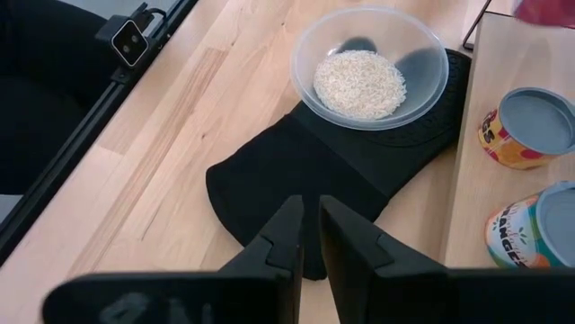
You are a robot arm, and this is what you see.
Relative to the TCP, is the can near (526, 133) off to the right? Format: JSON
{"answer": true}

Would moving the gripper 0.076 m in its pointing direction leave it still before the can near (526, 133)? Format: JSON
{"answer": true}

